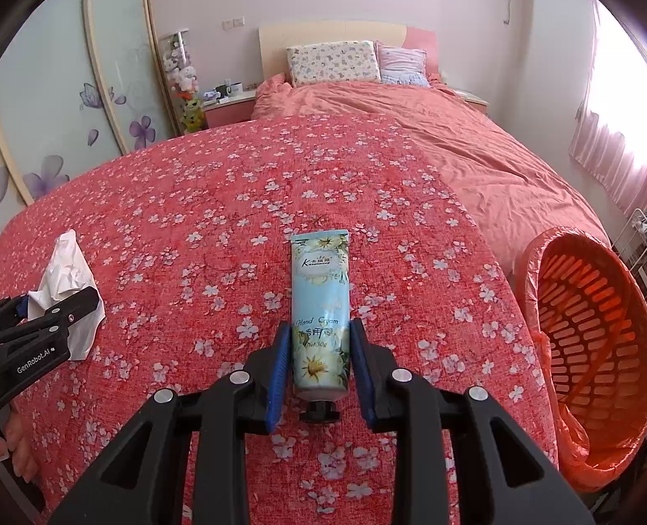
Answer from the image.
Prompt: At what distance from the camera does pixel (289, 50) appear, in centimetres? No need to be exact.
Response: 136 centimetres

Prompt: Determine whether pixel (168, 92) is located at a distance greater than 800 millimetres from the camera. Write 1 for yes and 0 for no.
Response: 1

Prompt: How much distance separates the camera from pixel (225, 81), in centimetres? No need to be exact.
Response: 156 centimetres

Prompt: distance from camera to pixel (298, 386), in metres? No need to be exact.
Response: 0.09 metres

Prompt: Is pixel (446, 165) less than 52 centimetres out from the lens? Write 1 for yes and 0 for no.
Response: 0

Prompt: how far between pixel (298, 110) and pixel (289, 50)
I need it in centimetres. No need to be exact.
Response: 84 centimetres

